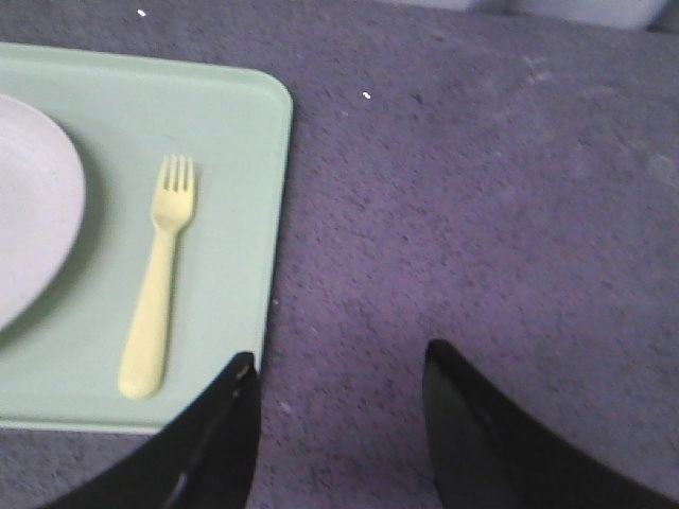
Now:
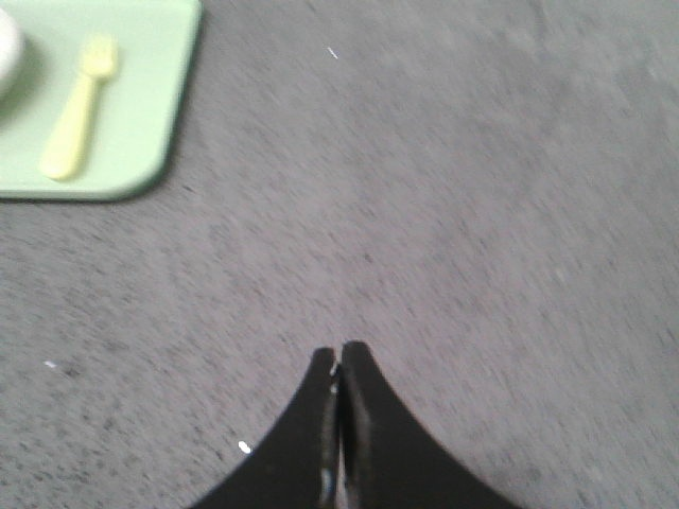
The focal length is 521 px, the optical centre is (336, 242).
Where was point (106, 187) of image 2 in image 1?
hidden
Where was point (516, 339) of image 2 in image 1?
out of view
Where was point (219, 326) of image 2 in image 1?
out of view
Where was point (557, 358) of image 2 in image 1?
out of view
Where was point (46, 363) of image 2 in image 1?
out of view
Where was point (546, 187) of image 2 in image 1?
out of view
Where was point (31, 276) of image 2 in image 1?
out of view
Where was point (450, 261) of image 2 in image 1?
out of view
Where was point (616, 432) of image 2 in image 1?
out of view
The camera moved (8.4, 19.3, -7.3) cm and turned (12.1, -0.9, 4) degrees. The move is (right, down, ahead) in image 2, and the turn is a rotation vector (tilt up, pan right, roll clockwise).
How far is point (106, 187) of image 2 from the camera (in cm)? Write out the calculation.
Match in image 1: hidden, so can't triangulate
Depth by eye ≈ 32.5 cm
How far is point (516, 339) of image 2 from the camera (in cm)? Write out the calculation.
Match in image 1: out of view, so can't triangulate
Depth by eye ≈ 28.2 cm
